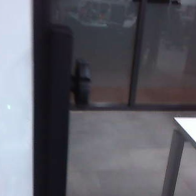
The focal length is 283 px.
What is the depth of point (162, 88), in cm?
319.0
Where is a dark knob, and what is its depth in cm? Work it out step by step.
Position in the image: (80, 80)
Edge pixels: (80, 106), (83, 61)
Span in pixels = sqrt((83 - 80)^2 + (106 - 61)^2) = 45 px
Physical span: about 4.4 cm
Distance = focal length * physical span / span in pixels = 283 * 4.4 / 45 = 27.7 cm
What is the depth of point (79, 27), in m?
2.770
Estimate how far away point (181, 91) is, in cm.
324.3
